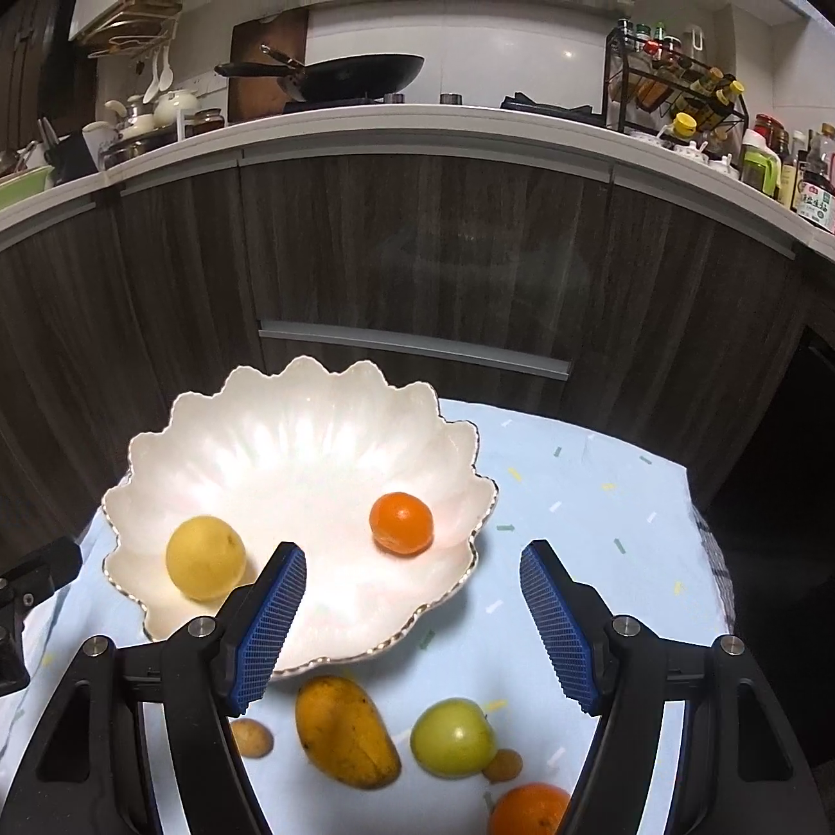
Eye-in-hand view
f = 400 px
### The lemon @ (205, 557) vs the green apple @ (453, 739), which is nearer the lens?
I'd say the green apple.

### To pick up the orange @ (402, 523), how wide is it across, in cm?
4.4 cm wide.

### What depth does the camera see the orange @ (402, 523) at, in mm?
265 mm from the camera.

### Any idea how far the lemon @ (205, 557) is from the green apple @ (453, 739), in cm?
It's about 17.8 cm.

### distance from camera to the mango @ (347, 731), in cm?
That's 16.6 cm.

